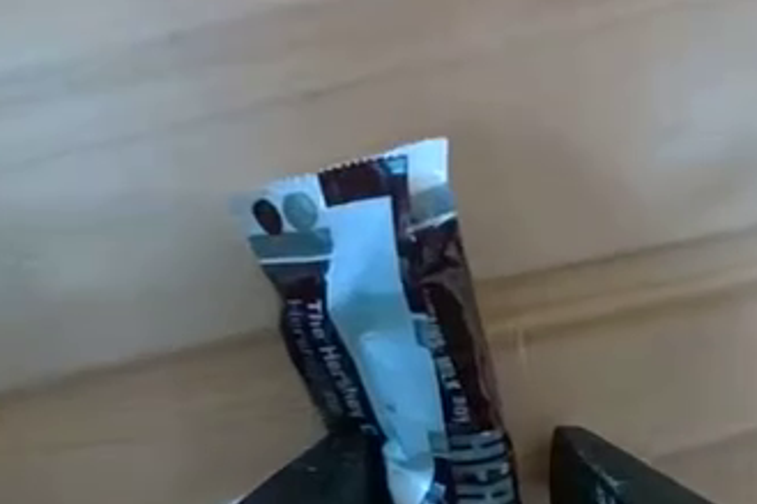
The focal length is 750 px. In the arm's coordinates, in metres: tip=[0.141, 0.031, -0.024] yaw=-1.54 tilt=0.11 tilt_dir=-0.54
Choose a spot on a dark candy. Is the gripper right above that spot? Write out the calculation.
Dark candy: at (429, 433)
Spot straight below the gripper: (467, 465)
Error right in the image ≈ -0.007 m
Error up in the image ≈ 0.010 m
Image right, in the arm's axes = (cos(yaw), sin(yaw)) = (cos(-1.54), sin(-1.54)) = (0.031, -1.000)
Image up, in the arm's axes = (-sin(yaw), cos(yaw)) = (1.000, 0.031)
Move = error right × image right + error up × image up = -0.007 × (0.031, -1.000) + 0.010 × (1.000, 0.031) = (0.010, 0.007) m
Goal = tip + move = (0.141, 0.031) + (0.010, 0.007) = (0.151, 0.038) m
Distance to move = √(0.010² + 0.007²) = 0.012 m
Lined up (within 0.02 m)? 0.012 < 0.02, so yes
